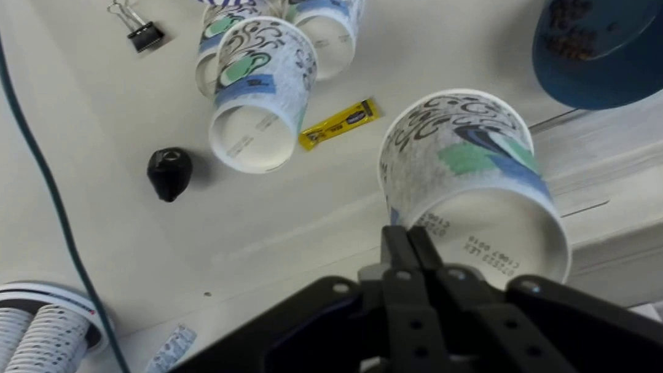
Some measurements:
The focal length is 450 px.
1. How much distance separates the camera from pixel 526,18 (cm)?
49.4
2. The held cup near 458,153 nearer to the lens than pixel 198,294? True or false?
true
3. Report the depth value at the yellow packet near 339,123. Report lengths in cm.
57.3
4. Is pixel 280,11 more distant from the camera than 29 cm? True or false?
true
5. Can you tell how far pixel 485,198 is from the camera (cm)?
17.2
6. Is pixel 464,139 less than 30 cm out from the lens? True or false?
true
